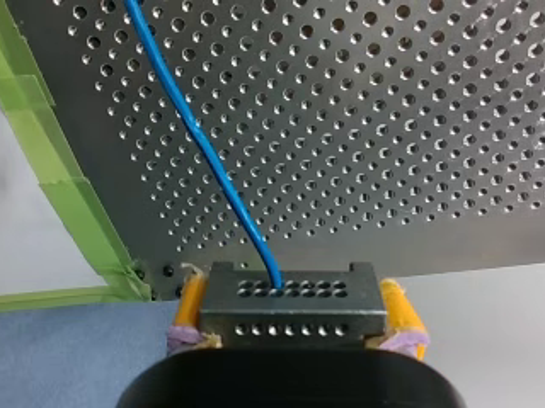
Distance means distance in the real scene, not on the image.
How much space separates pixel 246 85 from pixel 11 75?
0.165 metres

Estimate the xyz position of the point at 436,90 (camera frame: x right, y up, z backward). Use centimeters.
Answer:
(11.3, 7.8, -35.2)

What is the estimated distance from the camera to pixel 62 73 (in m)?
0.366

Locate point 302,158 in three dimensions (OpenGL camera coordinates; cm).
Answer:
(2.3, 3.5, -39.2)

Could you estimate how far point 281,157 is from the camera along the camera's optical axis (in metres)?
0.393

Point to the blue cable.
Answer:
(205,143)

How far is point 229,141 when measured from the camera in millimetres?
389

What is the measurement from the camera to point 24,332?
63.9 centimetres

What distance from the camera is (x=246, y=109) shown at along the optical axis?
1.215ft

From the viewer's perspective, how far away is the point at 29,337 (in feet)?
2.101

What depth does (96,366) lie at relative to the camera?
0.653m

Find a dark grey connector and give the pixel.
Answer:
(290, 328)

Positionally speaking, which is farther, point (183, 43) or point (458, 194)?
point (458, 194)

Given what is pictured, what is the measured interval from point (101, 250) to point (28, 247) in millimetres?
70

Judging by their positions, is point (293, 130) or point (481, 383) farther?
point (481, 383)

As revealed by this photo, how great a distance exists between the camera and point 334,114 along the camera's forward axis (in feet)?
1.203

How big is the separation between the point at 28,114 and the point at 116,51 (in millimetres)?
90

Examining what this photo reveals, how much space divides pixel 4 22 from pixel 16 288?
28.5 centimetres

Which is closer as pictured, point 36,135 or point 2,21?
point 2,21
